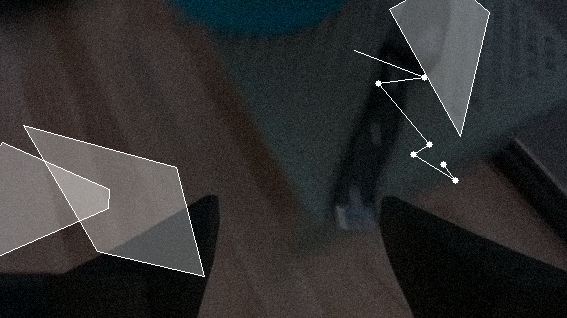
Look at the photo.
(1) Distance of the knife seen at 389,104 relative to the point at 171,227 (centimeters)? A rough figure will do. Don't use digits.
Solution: fourteen centimetres
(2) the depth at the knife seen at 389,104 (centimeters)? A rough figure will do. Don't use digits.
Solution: eighteen centimetres
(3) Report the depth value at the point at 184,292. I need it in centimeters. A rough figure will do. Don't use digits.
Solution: eight centimetres
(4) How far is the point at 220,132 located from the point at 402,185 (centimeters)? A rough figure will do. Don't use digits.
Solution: twenty-one centimetres
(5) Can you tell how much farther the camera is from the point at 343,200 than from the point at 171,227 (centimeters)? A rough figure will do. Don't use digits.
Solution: eight centimetres
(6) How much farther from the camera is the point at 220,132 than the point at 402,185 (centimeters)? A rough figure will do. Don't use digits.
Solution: sixteen centimetres
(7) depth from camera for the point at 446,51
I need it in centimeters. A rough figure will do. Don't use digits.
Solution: twenty-one centimetres
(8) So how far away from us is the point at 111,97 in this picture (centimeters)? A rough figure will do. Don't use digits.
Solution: thirty-four centimetres
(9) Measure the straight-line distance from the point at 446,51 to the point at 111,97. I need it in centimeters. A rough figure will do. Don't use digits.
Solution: thirty-two centimetres
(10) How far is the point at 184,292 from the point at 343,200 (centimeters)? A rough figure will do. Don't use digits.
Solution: ten centimetres
